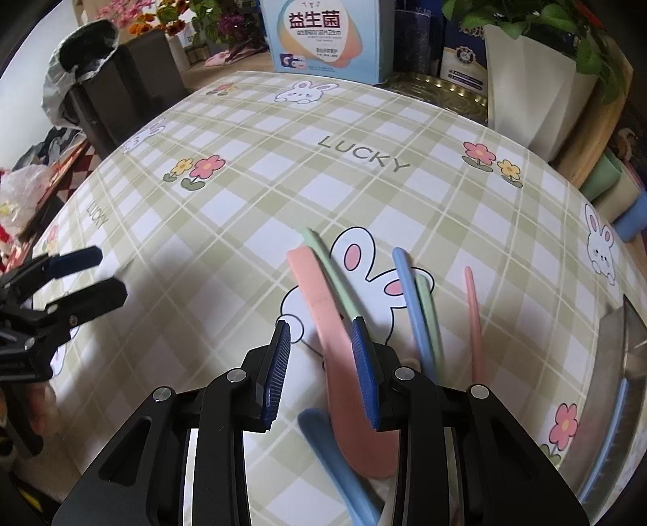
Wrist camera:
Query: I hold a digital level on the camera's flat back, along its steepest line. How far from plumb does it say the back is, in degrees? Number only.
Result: 61
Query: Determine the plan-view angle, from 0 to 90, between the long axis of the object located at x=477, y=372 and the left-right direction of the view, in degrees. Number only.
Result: 85
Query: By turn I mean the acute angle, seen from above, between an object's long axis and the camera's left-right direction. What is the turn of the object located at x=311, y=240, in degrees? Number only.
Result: 64
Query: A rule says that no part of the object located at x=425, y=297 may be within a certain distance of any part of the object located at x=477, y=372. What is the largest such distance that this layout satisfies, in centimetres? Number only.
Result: 2.0
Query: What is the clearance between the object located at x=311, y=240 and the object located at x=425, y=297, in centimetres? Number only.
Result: 4.0
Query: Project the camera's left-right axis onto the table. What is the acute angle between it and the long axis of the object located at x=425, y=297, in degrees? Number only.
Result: 83
